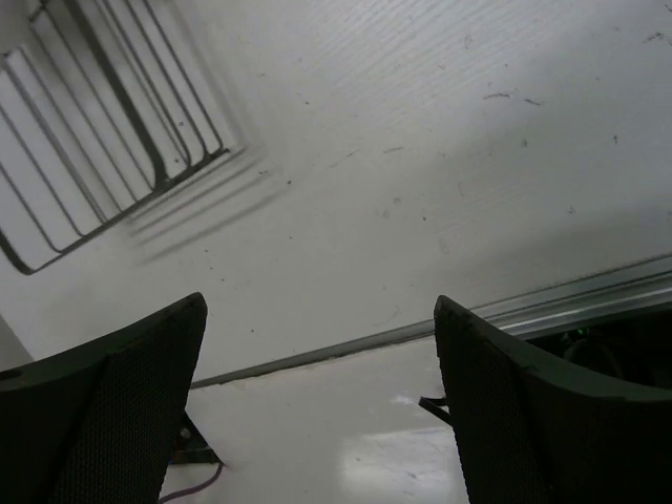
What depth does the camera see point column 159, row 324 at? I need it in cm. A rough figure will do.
11 cm
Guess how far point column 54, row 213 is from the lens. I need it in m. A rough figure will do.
0.54 m
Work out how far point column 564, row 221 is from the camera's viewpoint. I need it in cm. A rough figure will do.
28 cm
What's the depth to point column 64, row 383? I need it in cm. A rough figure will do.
7 cm
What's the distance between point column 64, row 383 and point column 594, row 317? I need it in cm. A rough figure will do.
32 cm
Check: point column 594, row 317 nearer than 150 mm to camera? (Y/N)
N
